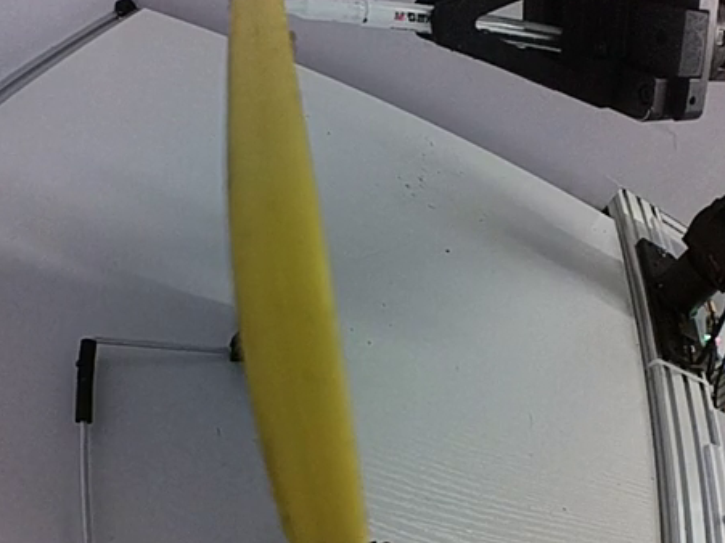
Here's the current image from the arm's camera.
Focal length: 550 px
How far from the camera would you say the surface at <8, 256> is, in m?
0.340 m
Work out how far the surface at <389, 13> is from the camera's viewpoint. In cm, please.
17.0 cm
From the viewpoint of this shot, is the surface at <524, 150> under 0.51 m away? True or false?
false
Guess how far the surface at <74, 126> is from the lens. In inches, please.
17.6 in
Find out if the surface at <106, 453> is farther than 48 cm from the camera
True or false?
false
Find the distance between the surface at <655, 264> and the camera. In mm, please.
618 mm
